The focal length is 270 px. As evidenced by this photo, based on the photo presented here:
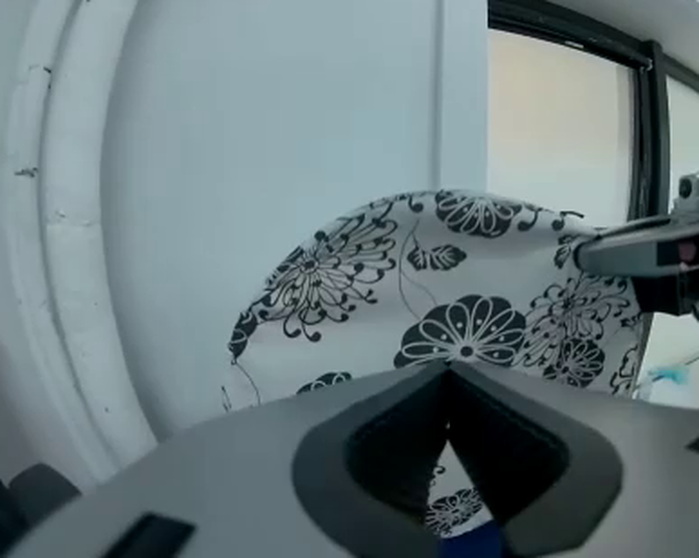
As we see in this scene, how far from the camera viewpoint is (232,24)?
1.348 feet

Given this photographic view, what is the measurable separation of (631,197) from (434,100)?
1018 millimetres

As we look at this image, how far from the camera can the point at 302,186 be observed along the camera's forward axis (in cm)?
48.9

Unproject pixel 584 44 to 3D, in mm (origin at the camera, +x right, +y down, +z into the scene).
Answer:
(770, -825, 488)

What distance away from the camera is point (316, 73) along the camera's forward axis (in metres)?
0.424

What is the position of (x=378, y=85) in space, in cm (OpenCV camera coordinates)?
(3.2, -34.3, 41.6)

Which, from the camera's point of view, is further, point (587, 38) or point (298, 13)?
point (587, 38)

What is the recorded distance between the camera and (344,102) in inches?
17.08

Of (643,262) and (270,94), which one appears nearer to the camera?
(643,262)

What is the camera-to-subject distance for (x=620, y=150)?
2.070 ft

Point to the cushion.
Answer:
(441, 307)

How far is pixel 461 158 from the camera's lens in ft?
1.378

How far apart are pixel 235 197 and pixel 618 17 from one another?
139.7 centimetres

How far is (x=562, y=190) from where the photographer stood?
0.718 meters

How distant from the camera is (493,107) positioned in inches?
26.36

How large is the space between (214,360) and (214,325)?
8.6cm

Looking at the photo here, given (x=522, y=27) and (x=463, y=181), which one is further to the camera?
(x=522, y=27)

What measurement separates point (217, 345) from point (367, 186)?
1.513 ft
